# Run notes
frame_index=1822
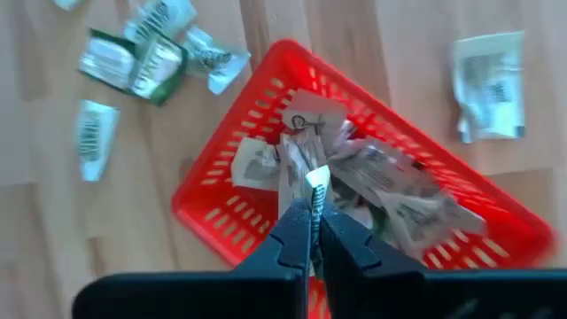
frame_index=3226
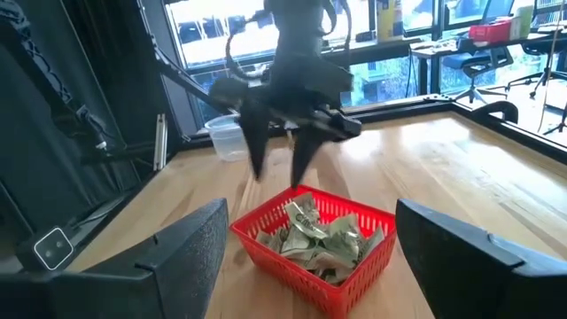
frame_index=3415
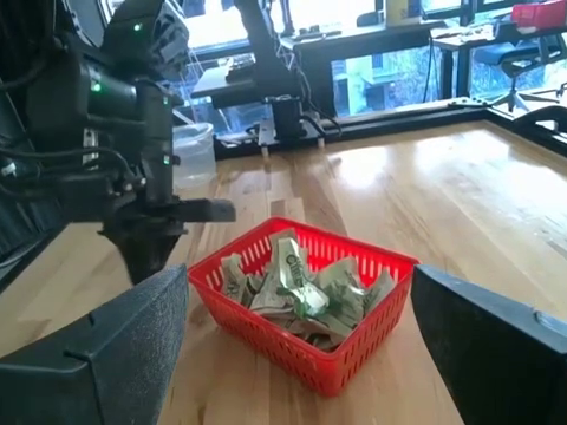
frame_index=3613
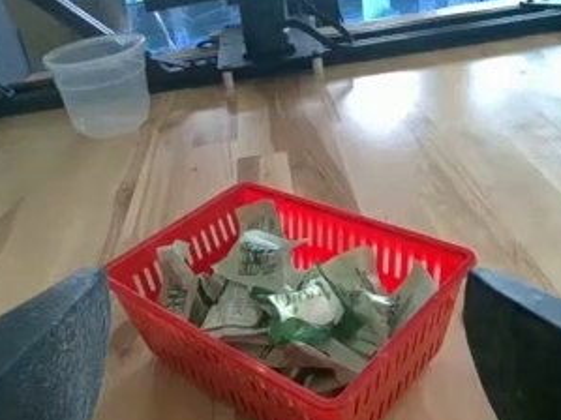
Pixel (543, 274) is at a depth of 357 mm.
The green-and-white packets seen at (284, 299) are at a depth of 293 mm.
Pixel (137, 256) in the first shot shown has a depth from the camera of 241 mm.
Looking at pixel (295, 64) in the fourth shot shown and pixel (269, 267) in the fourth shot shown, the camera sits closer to pixel (269, 267) in the fourth shot shown.
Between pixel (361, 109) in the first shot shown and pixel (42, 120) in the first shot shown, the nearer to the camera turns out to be pixel (361, 109) in the first shot shown.
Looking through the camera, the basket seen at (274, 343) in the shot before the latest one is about 262 mm away.
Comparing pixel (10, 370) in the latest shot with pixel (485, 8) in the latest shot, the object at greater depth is pixel (485, 8) in the latest shot.
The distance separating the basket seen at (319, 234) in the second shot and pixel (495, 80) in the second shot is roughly 3470 mm.
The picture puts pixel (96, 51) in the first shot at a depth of 226 mm.
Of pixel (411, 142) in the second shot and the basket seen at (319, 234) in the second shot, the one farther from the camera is pixel (411, 142) in the second shot.
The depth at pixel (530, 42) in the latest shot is 714 mm.
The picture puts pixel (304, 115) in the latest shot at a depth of 612 mm.
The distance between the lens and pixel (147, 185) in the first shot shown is 233 mm.
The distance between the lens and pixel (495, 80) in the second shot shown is 2930 mm.
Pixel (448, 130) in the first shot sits 178 mm from the camera.
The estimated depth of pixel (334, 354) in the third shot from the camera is 224 mm.
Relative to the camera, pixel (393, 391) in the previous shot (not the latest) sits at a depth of 258 mm.
